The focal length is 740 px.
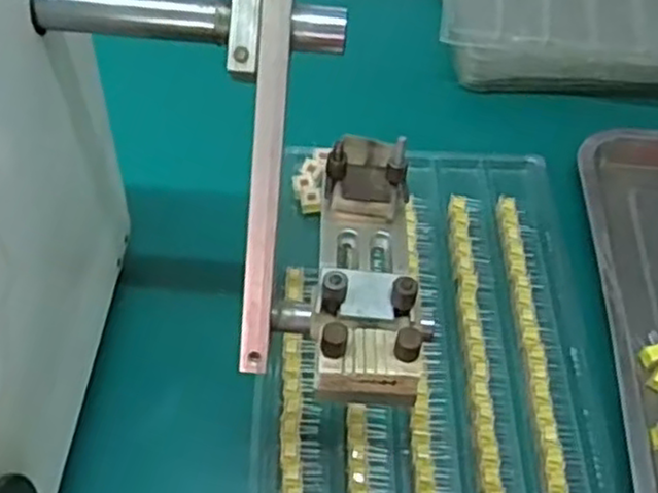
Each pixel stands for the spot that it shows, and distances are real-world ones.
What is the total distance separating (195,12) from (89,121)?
0.109 metres

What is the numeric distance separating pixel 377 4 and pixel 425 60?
0.278 ft

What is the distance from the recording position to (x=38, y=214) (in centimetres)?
32.5

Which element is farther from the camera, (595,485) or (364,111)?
(364,111)

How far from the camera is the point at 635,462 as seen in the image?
1.384 feet

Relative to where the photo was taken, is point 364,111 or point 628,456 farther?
point 364,111

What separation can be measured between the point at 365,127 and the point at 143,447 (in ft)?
1.519

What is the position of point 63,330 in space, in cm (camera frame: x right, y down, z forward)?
(-13.7, 4.3, 38.6)

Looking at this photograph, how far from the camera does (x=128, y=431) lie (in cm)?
45.8

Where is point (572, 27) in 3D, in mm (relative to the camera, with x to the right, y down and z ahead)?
(192, -174, 580)

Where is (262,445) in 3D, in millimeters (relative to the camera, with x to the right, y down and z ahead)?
(-39, 115, 437)

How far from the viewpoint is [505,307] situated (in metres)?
0.495

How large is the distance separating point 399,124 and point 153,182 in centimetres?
27.4

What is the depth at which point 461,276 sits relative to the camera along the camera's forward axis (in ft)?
1.639

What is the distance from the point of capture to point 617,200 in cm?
54.5

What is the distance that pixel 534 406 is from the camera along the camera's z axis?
1.469 ft

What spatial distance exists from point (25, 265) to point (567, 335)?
1.086 feet

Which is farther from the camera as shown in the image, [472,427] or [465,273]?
[465,273]

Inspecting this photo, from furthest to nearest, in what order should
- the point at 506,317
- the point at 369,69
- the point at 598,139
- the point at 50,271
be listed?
the point at 369,69 → the point at 598,139 → the point at 506,317 → the point at 50,271

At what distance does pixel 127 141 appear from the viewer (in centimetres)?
68.2

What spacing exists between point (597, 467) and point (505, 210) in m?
0.184

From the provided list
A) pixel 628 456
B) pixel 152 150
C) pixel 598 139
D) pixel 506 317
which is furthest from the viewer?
pixel 152 150

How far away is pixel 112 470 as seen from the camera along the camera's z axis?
44.7 centimetres
